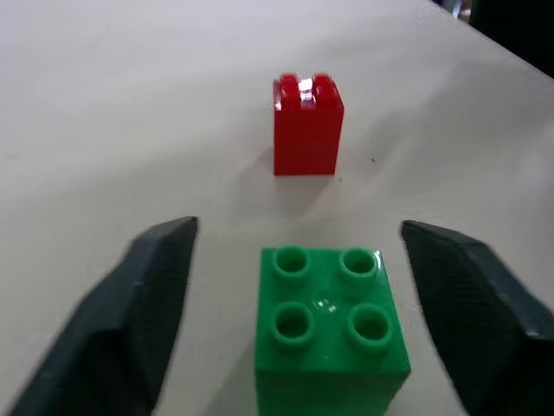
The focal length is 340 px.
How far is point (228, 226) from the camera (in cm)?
14.8
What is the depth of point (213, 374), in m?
0.078
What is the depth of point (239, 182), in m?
0.172
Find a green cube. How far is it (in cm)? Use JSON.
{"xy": [330, 334], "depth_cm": 7.7}
